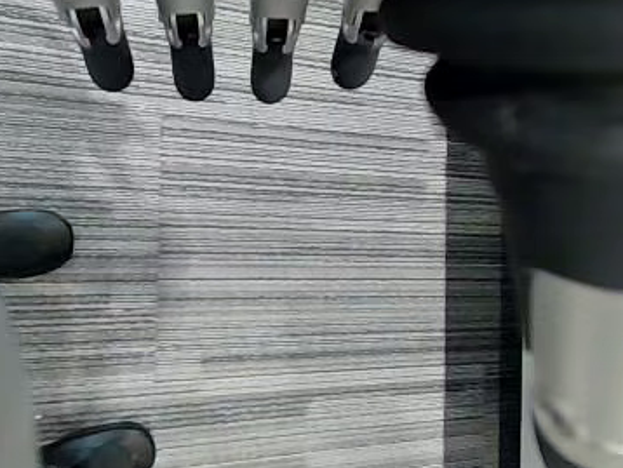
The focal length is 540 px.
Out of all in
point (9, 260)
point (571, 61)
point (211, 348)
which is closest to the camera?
point (571, 61)

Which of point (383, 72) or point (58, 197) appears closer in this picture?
point (58, 197)

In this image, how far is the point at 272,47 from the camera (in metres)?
0.15

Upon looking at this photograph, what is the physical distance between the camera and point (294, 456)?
0.69 meters

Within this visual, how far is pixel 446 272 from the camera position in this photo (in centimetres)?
77.8

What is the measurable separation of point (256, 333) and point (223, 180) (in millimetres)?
190

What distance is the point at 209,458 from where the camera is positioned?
63.9 centimetres

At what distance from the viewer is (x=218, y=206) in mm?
635

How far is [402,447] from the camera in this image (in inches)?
29.67

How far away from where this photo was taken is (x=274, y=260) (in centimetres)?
66.7

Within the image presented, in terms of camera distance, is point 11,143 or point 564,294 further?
point 11,143

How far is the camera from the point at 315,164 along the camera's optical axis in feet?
2.25

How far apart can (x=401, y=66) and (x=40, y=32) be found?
44.5 cm

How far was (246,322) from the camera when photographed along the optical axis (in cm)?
65.4

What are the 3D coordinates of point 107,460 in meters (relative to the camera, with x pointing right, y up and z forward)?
(-0.211, -0.233, 0.554)

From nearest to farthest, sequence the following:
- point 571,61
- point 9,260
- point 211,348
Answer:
point 571,61 < point 9,260 < point 211,348

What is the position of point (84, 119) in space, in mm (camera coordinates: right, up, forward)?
(-246, 125, 570)

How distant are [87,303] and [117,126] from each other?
0.20m

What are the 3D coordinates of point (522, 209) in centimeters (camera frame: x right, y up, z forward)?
(2.4, 0.3, 6.4)

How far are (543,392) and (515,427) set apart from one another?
83.5cm

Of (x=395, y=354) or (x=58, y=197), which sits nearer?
(x=58, y=197)

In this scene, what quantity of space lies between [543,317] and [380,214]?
2.169 ft

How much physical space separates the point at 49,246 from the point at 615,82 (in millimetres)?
567
